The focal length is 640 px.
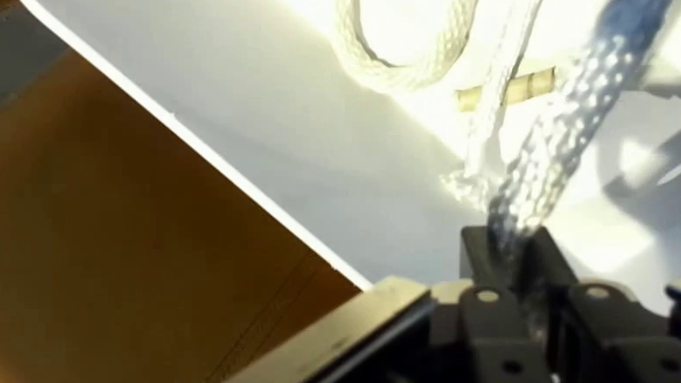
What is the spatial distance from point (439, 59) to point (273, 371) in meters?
0.32

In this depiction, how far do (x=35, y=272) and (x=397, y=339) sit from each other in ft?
0.83

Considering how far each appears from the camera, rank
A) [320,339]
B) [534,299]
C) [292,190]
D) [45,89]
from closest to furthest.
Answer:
[320,339], [534,299], [292,190], [45,89]

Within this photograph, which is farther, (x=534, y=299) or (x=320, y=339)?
(x=534, y=299)

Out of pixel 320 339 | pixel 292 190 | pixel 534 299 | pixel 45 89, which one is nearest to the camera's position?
pixel 320 339

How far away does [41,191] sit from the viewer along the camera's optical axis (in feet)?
1.10

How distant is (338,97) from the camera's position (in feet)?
1.32

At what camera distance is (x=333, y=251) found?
0.31 metres

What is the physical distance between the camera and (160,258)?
0.36m

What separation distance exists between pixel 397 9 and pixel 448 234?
14.3cm

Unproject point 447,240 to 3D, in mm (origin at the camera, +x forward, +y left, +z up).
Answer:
(375, -64, -29)

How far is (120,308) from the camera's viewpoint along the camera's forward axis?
1.083 feet

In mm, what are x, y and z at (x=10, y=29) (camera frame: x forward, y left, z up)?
(588, 284, 141)

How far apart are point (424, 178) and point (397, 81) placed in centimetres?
6.6

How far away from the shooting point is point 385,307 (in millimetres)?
123

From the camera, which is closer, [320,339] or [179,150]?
[320,339]

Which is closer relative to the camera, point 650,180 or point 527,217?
point 527,217

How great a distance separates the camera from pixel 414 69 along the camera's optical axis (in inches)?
16.03

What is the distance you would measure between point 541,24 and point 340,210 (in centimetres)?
16.4

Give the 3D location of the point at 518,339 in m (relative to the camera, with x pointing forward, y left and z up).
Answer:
(0.105, -0.030, -0.025)

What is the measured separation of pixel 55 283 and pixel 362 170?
0.546 feet

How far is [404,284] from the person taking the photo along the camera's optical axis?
5.23 inches

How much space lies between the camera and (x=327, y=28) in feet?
1.39
